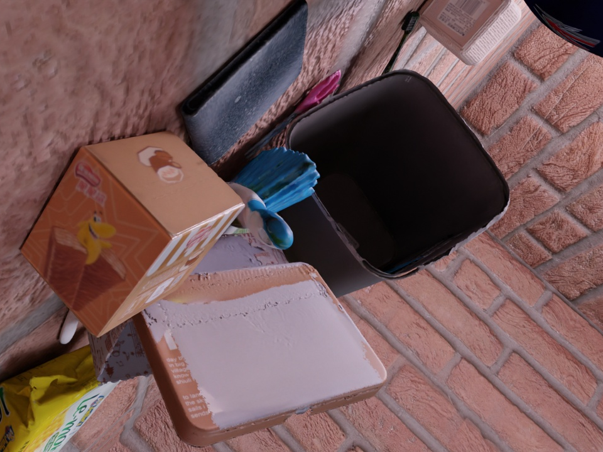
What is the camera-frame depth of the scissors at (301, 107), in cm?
59.0
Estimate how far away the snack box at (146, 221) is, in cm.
37.5
